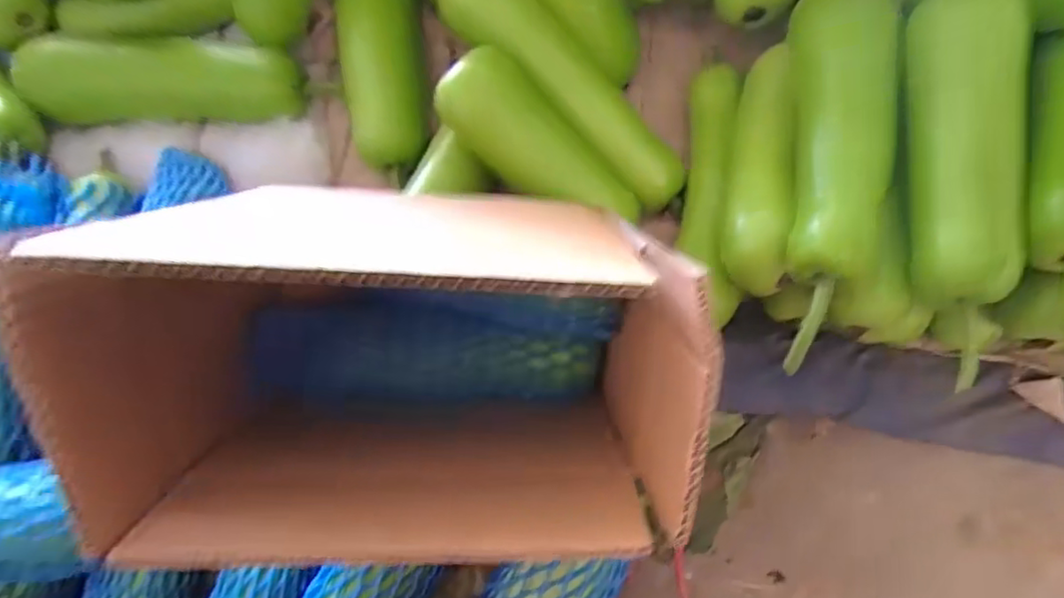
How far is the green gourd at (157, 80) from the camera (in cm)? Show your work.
Edge pixels: (8, 78), (302, 86)
Actual size ≈ 25.3 cm
Size in pixels = sqrt((302 - 8)^2 + (86 - 78)^2) = 294 px
Focal length ≈ 640 px
Depth = focal length * actual size / size in pixels = 640 * 25.3 / 294 = 55.1 cm
